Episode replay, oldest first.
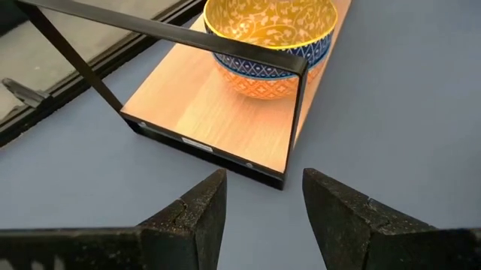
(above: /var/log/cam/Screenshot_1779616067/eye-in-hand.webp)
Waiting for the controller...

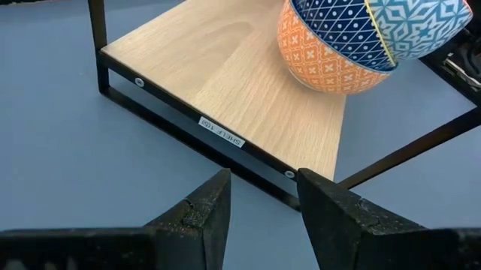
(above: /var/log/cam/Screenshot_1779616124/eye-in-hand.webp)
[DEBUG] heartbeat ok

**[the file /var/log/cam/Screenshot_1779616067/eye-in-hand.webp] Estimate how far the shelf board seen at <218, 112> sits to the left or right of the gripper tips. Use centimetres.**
left 3.7 centimeters

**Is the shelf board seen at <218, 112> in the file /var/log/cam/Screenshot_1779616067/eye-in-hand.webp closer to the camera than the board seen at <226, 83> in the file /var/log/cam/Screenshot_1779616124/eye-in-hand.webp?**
no

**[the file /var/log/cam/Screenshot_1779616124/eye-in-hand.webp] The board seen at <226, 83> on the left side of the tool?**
yes

